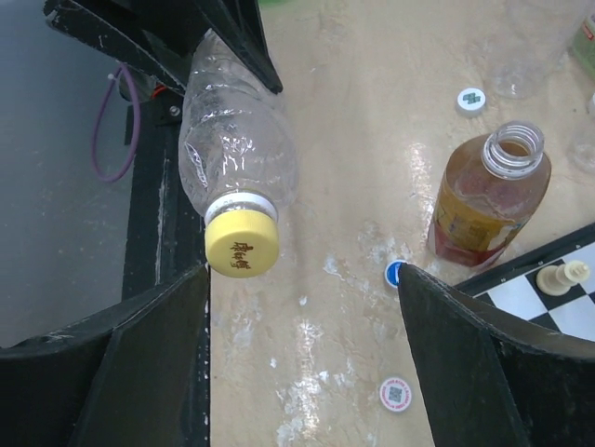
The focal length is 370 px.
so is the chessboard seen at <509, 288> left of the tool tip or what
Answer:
No.
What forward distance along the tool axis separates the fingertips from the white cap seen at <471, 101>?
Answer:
0.279 m.
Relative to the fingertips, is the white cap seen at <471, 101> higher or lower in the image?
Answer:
Higher.
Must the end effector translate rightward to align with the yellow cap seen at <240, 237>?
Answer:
No.
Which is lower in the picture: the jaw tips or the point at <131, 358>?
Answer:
The point at <131, 358>.
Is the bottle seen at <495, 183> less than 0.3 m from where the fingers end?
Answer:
Yes.
